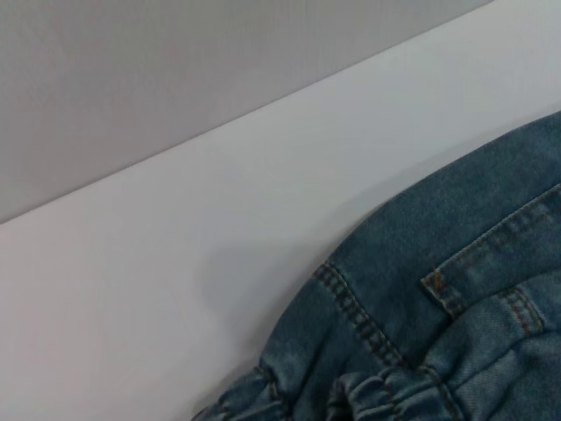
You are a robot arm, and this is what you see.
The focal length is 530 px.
Estimate the distance from the camera to the patch pocket at (x=491, y=264).
1) 25.6 centimetres 2) 14.0 centimetres 3) 47.1 centimetres

1

I wonder if pixel (x=489, y=262) is further away from the camera than pixel (x=429, y=72).
1) Yes 2) No

2

Tell me the distance from the viewpoint to pixel (x=303, y=375).
1) 23.7 centimetres 2) 48.8 centimetres

1

Estimate the distance from the camera to pixel (x=465, y=21).
1) 35.7 centimetres 2) 12.0 centimetres 3) 7.0 centimetres 4) 20.7 centimetres

1

How far away from the viewer does pixel (x=521, y=36) sit?
1) 34.5 centimetres 2) 16.2 centimetres 3) 7.6 centimetres 4) 3.6 centimetres

1

Is pixel (x=378, y=69) nearer than 80 centimetres to the camera or not?
1) Yes 2) No

1

Please compute the straight-line distance between pixel (x=501, y=66) and the patch pocket at (x=491, y=264).
1) 14.4 centimetres 2) 34.9 centimetres 3) 22.4 centimetres

1

